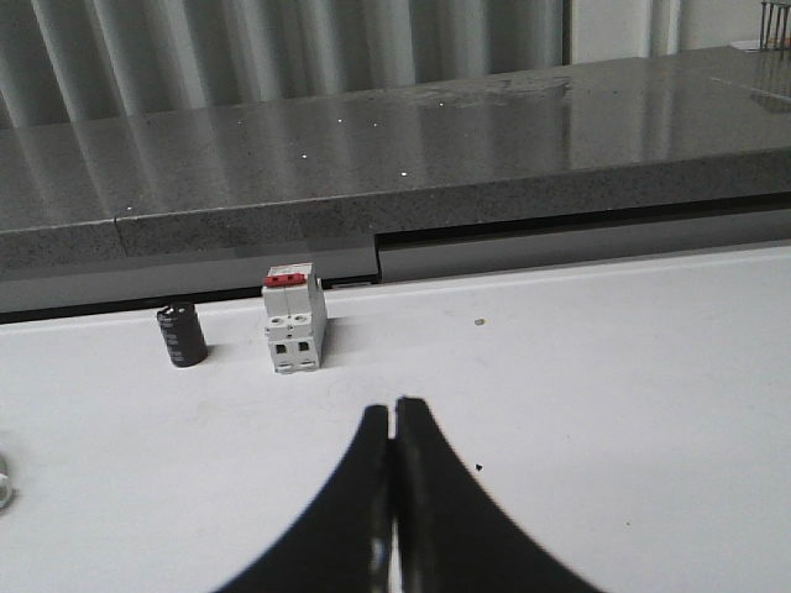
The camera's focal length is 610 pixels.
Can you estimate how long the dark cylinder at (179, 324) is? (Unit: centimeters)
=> approximately 5.1 cm
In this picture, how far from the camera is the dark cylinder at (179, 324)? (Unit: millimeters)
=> approximately 480 mm
